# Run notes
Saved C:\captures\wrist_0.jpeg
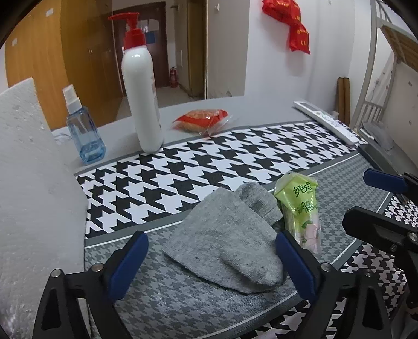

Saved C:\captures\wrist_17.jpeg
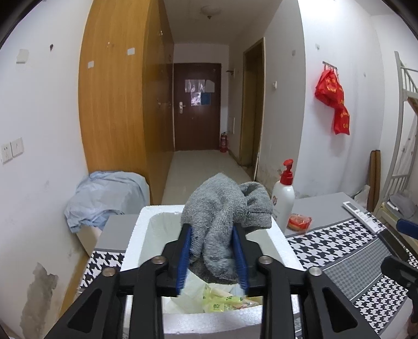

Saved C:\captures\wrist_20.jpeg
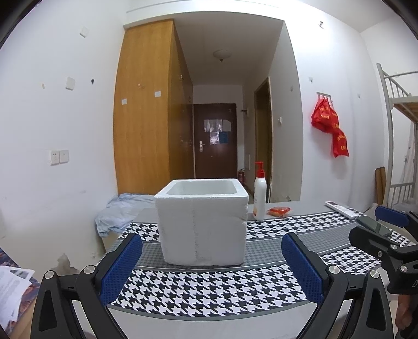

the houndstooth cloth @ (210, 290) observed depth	0.247m.
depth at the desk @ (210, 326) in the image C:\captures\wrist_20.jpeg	0.165m.
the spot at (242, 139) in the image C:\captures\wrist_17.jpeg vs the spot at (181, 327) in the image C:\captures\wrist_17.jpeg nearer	The spot at (181, 327) in the image C:\captures\wrist_17.jpeg.
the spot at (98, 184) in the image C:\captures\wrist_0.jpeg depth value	0.185m.
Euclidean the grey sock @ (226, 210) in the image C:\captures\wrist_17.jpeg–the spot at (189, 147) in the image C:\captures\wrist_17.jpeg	3.752m.
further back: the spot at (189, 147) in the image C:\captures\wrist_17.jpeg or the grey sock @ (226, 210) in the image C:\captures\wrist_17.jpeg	The spot at (189, 147) in the image C:\captures\wrist_17.jpeg.
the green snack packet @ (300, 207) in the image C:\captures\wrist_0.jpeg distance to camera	0.116m.
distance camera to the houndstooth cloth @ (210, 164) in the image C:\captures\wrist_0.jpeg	0.208m.
